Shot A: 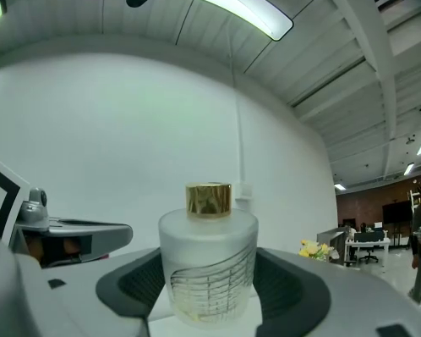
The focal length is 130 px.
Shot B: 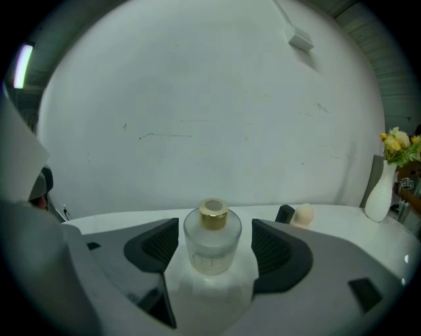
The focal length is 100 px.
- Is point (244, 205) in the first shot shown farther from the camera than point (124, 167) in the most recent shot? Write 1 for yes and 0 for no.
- 1
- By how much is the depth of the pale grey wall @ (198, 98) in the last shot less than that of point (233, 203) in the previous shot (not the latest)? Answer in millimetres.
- 426 mm
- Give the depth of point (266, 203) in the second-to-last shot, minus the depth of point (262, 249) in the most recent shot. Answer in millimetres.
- 661 mm
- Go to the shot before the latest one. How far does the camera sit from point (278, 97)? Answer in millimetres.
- 1315 mm
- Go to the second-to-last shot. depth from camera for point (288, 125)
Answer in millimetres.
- 1192 mm
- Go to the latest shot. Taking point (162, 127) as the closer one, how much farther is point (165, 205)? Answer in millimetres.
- 50 mm
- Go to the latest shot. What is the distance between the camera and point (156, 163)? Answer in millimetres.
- 233 mm
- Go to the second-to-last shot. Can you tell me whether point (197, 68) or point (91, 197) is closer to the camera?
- point (91, 197)
